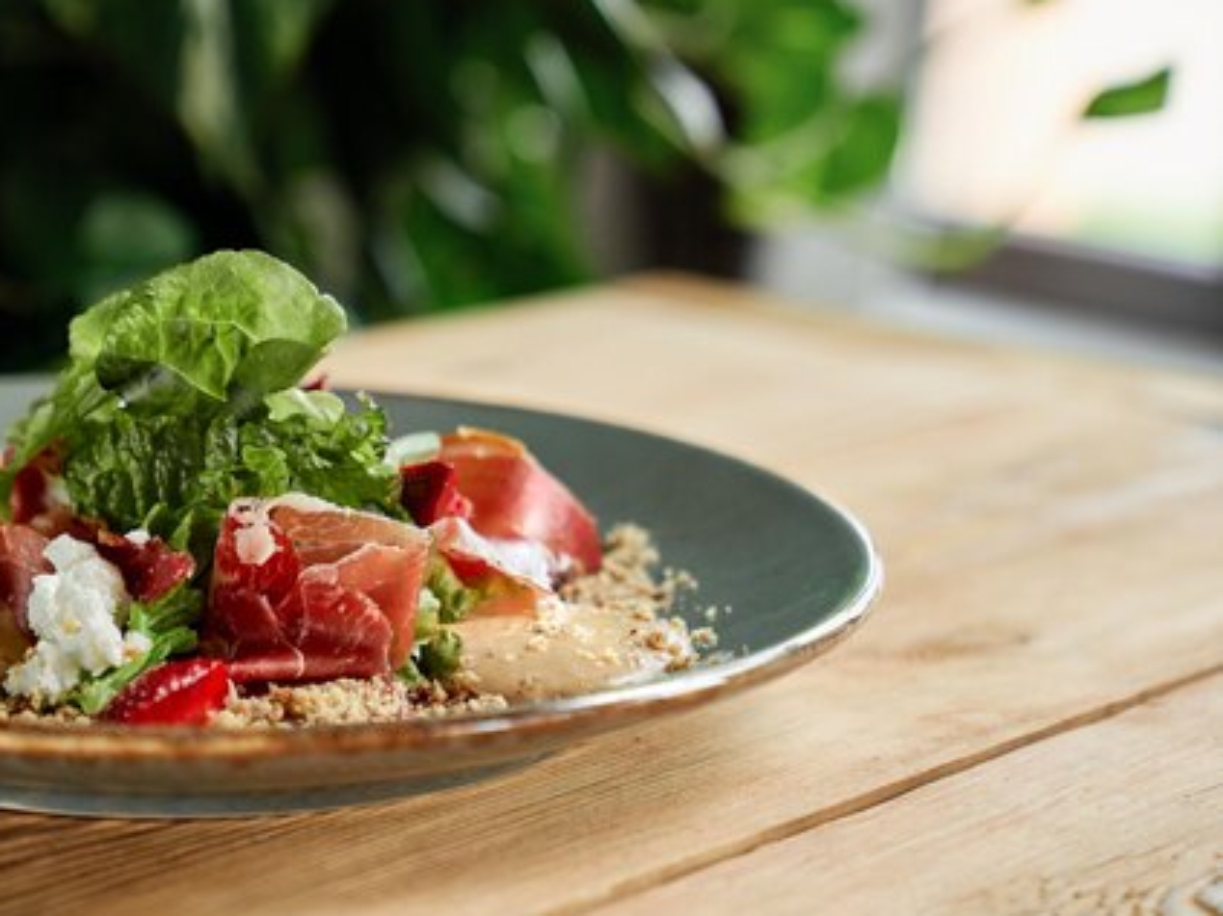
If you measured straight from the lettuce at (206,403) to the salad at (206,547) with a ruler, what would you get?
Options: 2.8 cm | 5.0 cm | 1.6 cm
2.8 cm
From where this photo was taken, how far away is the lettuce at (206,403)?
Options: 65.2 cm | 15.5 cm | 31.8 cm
65.2 cm
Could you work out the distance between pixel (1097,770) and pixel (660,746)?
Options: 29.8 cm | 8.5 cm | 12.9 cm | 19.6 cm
8.5 cm
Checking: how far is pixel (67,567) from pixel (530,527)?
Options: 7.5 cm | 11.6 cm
11.6 cm
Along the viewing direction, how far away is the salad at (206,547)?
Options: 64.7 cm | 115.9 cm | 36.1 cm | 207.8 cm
64.7 cm
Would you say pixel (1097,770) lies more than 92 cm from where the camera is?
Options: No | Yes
No
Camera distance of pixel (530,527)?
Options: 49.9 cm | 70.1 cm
70.1 cm
